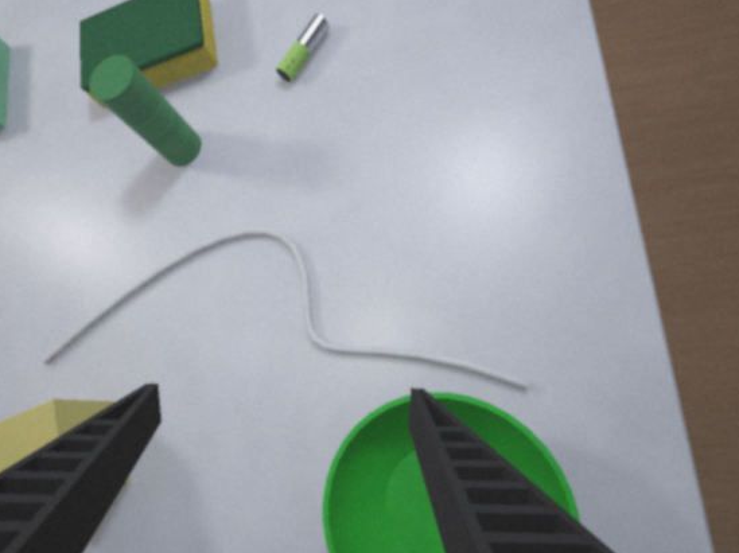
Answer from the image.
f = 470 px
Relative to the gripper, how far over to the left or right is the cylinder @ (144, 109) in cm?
Left 10.6 cm.
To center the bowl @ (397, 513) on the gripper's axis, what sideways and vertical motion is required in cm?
Right 5.1 cm, down 12.3 cm.
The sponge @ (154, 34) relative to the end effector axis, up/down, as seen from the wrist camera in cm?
Up 15.7 cm.
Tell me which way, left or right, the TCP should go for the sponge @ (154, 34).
Left.
